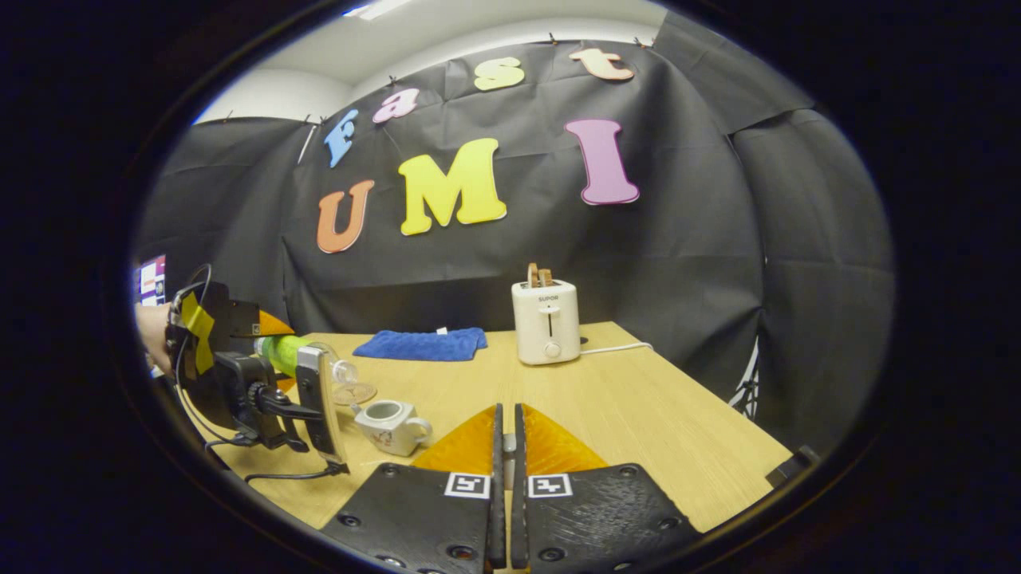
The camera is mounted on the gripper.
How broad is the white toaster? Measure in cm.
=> 12.0
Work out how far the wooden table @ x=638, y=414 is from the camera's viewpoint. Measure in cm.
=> 27.8
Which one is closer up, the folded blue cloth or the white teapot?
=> white teapot
